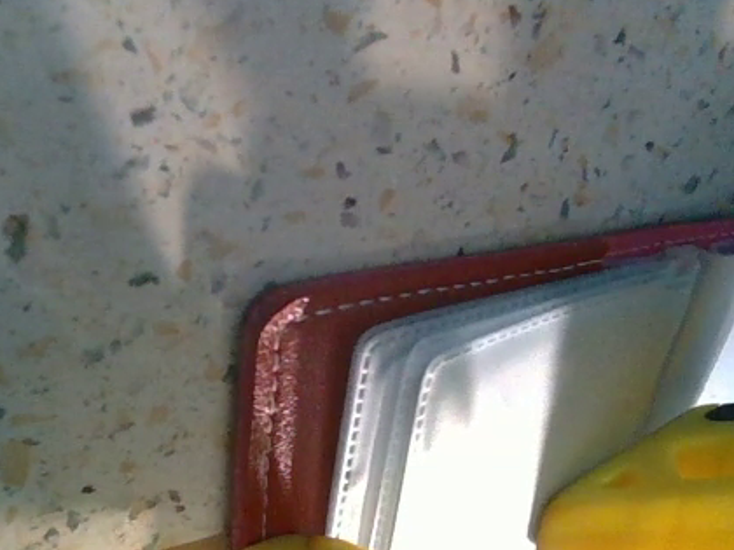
Question: Is the point at (708, 39) more distant from the camera than 2 in?
Answer: Yes.

Question: how far the point at (708, 39) from the card holder at (276, 414)
Reply in plain English.
Answer: 3.2 in

Question: I'd like the distance from the camera to the point at (233, 463). Reply in plain English.
Answer: Roughly 3.2 in from the viewpoint.

Question: Could you check which is nearer to the camera, the point at (708, 152) or the card holder at (276, 414)? Reply in plain English.
Answer: The card holder at (276, 414) is closest.

Question: How far is the point at (383, 255) from me, looking through this camera? Reply in plain English.
Answer: Its depth is about 3.3 in.

